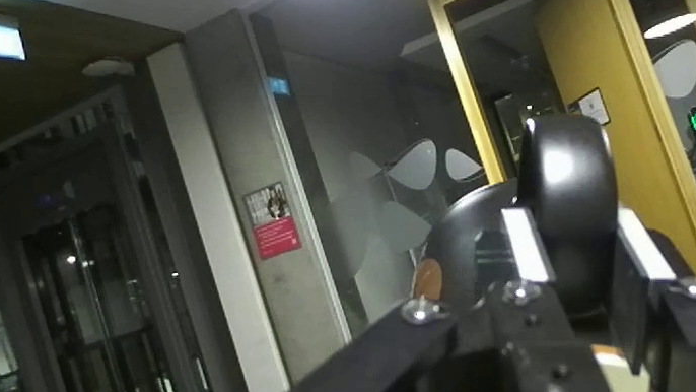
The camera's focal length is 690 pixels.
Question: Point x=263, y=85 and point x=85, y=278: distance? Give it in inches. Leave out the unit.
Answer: 88.2

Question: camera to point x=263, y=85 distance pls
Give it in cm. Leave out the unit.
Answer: 451.0

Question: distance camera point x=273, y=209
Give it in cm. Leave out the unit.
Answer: 450.2

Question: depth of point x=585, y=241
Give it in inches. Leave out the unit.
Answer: 5.9

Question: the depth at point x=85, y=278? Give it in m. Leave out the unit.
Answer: 5.599

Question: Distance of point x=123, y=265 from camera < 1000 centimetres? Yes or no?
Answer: Yes

